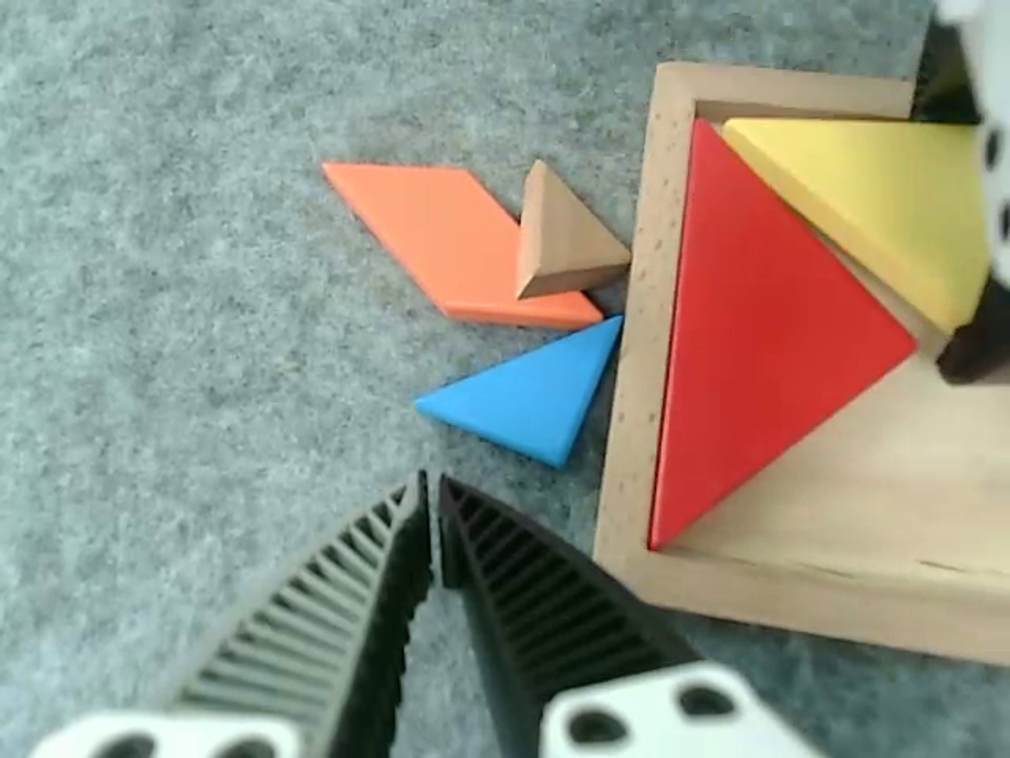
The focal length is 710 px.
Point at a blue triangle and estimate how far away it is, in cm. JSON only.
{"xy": [529, 395], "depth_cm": 14.8}
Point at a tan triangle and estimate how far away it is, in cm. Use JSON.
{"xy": [561, 243], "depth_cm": 15.1}
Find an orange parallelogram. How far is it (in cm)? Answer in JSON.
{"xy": [442, 237], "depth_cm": 15.9}
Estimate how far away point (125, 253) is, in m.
0.175
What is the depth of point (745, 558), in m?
0.143
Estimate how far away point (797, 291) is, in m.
0.146
